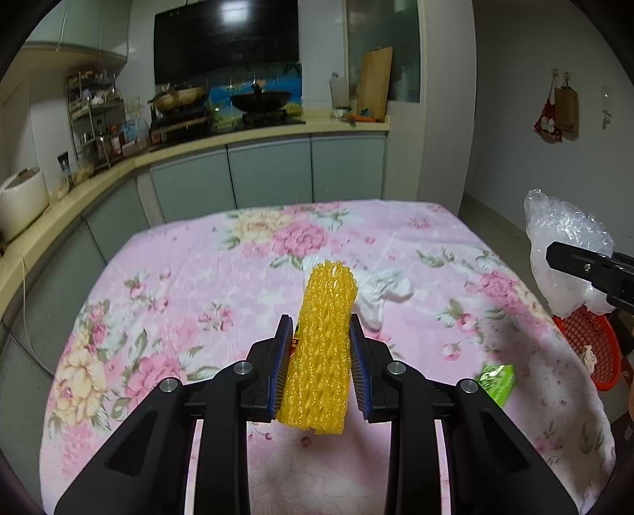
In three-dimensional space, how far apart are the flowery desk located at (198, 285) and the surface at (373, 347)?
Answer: about 255 millimeters
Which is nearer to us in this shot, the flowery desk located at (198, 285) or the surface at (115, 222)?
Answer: the flowery desk located at (198, 285)
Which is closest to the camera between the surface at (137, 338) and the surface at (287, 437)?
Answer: the surface at (287, 437)
